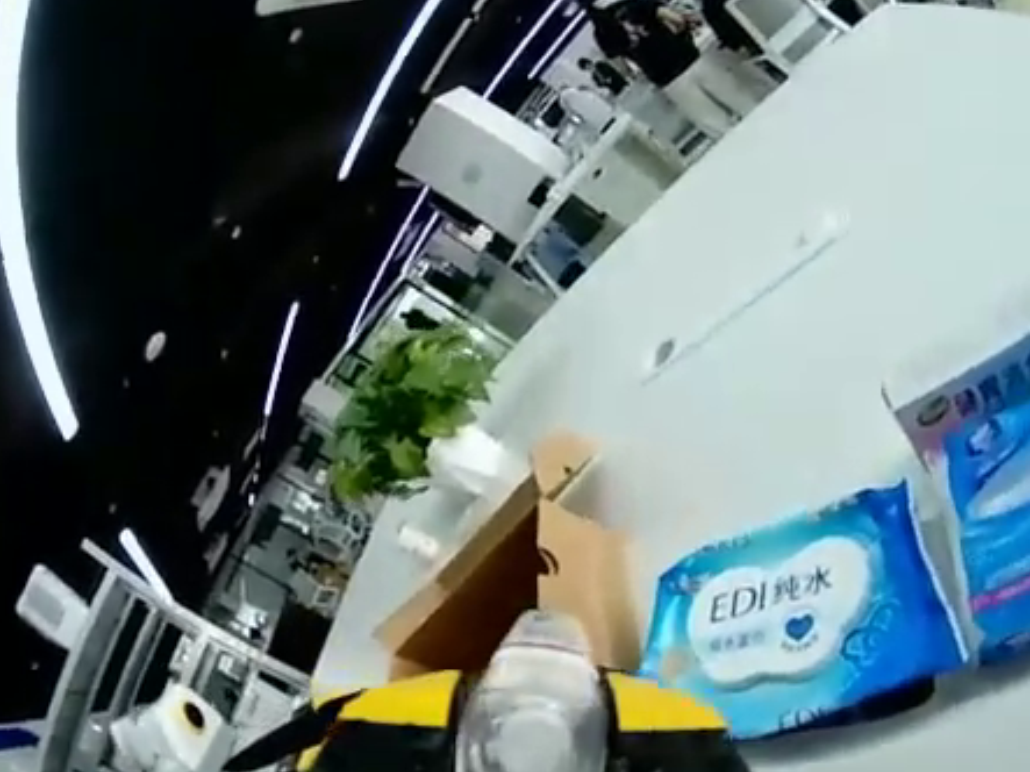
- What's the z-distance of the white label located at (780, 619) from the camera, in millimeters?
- 207 mm.
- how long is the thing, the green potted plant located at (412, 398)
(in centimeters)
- 37.0 cm.
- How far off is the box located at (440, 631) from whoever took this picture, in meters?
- 0.500 m.
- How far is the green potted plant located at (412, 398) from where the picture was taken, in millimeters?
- 792 mm.
